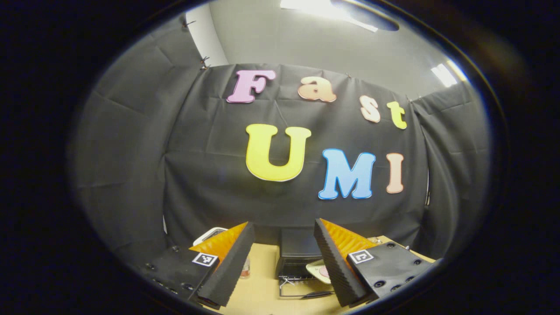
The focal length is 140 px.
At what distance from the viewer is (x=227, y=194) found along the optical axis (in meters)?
0.688

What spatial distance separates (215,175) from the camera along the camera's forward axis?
69.3 centimetres

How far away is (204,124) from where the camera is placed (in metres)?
0.735

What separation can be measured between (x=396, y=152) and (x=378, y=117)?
324mm

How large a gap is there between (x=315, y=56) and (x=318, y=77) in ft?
4.713

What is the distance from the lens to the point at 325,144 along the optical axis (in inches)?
29.86

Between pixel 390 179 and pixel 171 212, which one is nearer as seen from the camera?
pixel 171 212

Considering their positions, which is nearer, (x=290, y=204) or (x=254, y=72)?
(x=290, y=204)

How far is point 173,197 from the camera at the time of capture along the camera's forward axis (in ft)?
2.039

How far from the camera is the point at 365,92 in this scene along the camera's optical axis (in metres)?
0.839

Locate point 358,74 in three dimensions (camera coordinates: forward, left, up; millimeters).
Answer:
(1662, -1338, 1635)

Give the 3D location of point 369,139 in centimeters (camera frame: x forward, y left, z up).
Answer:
(77.2, -58.1, 14.7)

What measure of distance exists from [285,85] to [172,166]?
3.028 ft

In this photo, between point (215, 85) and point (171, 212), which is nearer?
point (171, 212)

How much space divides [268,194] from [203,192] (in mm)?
366

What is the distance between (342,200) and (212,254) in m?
0.777

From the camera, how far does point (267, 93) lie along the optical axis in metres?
0.808

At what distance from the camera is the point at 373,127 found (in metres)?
0.787

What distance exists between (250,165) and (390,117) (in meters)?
1.118

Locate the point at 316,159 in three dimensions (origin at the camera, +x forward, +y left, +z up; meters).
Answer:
(0.742, -0.199, -0.001)

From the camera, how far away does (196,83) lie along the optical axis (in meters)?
0.765
